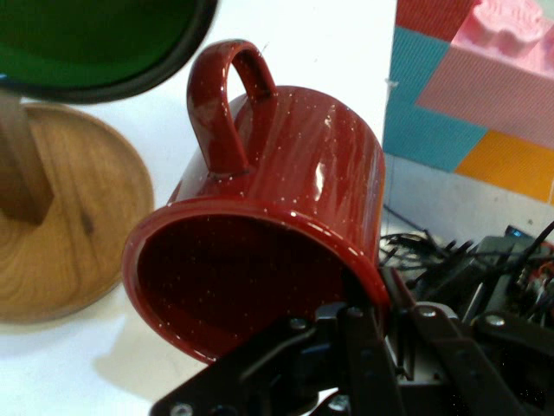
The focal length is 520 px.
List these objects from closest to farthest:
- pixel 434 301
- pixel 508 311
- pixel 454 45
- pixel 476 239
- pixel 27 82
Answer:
pixel 27 82, pixel 508 311, pixel 434 301, pixel 454 45, pixel 476 239

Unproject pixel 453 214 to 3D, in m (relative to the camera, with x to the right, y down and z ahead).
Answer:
(0.377, 0.015, 1.130)

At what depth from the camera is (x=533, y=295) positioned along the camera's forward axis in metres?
0.667

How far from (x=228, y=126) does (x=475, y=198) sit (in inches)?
43.76

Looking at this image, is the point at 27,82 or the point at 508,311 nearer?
the point at 27,82

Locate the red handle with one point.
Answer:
[227,96]

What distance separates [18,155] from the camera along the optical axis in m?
0.267

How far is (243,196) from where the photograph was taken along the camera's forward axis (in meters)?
0.146

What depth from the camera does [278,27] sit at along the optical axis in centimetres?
45.1

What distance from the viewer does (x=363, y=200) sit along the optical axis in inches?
6.87

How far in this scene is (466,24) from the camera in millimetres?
854

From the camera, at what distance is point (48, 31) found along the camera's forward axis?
0.149 metres

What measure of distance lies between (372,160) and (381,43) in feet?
0.981

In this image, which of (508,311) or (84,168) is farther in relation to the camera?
(508,311)

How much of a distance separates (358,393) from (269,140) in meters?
0.094

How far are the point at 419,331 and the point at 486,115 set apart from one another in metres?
0.952

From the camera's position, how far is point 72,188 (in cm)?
33.8

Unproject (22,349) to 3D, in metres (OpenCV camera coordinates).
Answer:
(-0.142, 0.080, 0.295)
